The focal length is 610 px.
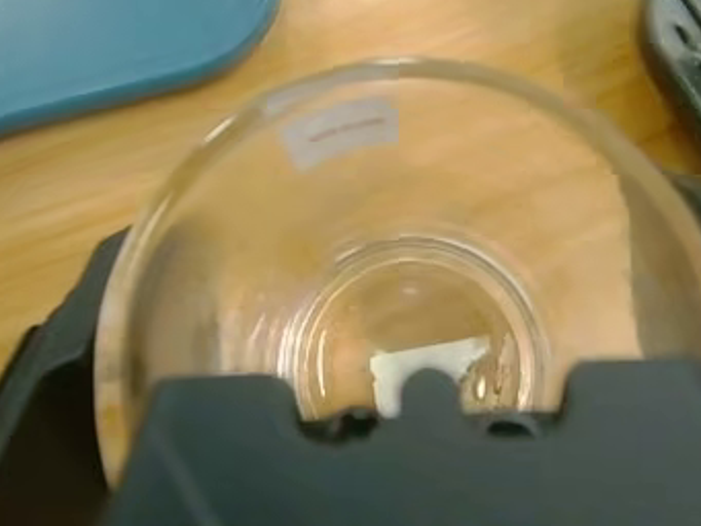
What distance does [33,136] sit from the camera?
17.1cm

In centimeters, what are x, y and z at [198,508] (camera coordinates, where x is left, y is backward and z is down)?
(1.2, -5.0, 1.9)

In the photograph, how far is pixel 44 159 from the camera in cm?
16.9

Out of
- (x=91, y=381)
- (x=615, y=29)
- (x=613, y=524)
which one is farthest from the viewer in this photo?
(x=615, y=29)

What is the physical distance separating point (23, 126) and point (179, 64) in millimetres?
43

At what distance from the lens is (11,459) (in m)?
0.076

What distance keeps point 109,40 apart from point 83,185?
43 mm

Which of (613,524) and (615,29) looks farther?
(615,29)

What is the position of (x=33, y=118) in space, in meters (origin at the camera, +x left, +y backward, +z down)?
(0.081, -0.165, -0.037)

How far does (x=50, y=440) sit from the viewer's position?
3.22 inches

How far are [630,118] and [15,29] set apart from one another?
0.174 m

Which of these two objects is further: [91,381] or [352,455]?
[91,381]

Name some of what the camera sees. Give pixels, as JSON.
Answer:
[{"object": "clear glass", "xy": [410, 272]}]

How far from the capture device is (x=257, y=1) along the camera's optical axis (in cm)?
17.6

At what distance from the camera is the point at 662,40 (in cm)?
14.4

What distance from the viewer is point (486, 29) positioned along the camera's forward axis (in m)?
0.174

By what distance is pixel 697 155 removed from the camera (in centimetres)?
15.9

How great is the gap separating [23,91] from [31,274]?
5.1 cm
